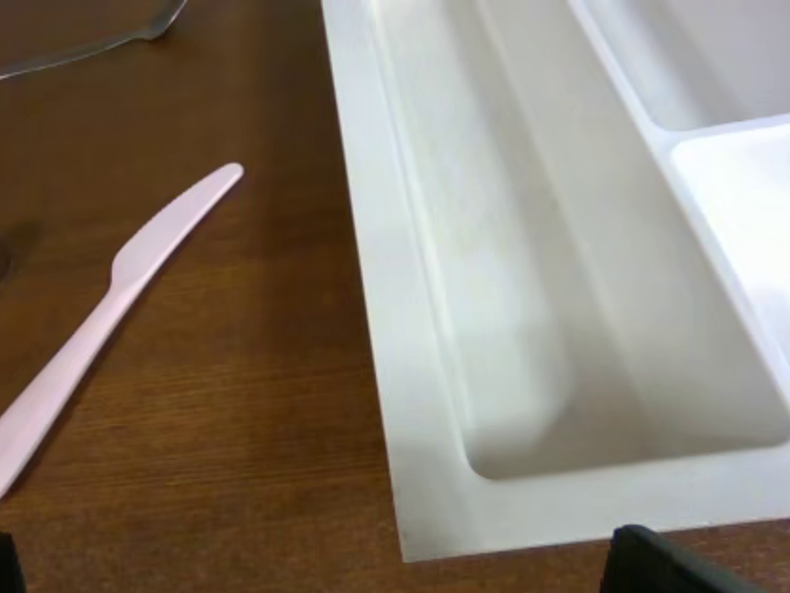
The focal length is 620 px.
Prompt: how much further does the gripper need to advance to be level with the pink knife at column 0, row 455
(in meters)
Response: 0.108 m

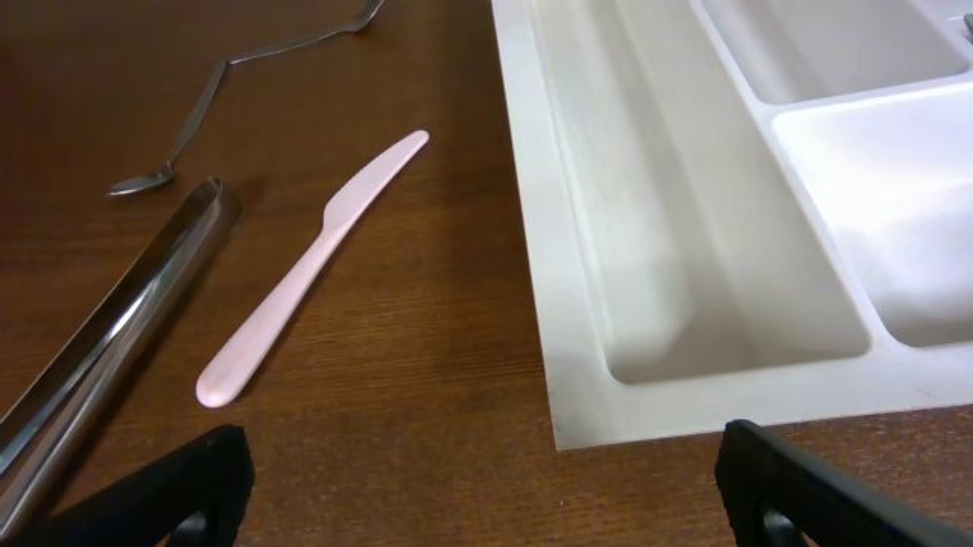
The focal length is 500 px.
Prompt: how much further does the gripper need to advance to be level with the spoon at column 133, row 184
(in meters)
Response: 0.219 m

